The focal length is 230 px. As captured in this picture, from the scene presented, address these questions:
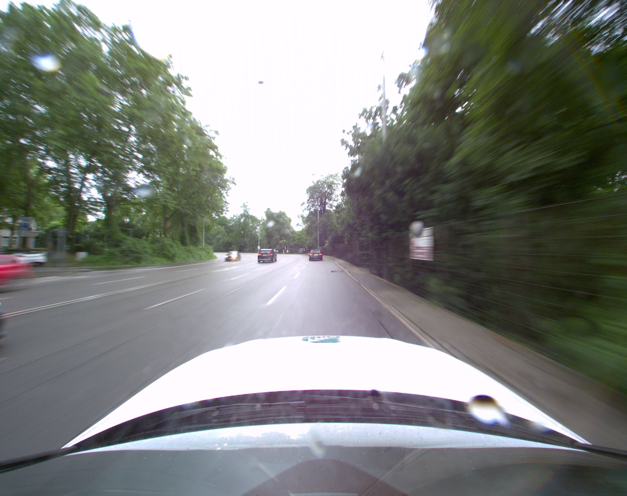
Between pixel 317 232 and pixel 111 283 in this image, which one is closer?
pixel 111 283

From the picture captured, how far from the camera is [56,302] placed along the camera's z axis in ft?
22.7

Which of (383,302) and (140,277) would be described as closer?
(383,302)

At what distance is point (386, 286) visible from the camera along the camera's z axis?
8.28 meters

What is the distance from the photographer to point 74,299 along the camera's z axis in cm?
750

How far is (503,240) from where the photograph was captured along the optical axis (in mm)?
4790

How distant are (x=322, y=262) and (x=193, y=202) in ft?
71.4

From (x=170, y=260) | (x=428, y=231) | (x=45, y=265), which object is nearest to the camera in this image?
(x=428, y=231)

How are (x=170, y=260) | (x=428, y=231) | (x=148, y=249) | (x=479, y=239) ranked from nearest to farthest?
(x=479, y=239), (x=428, y=231), (x=148, y=249), (x=170, y=260)

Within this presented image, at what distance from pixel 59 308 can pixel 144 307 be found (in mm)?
2094

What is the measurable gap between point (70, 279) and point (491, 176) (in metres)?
19.8

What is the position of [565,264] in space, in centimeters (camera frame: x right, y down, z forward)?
(413, 29, 391)

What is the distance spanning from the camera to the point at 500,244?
15.9 ft

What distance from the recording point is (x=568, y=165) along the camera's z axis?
14.5ft

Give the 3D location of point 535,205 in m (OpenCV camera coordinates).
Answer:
(5.54, -1.02, 5.97)

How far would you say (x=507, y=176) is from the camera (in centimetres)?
572

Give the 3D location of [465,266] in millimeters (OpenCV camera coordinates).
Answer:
(3872, 520, 6162)

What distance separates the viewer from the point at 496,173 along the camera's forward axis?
20.0 ft

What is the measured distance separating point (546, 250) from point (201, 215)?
3818 centimetres

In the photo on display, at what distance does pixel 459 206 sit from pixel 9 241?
86.3 m

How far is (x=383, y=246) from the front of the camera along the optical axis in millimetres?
10243

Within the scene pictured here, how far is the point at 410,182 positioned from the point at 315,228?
165ft

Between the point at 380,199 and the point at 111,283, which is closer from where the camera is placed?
the point at 380,199
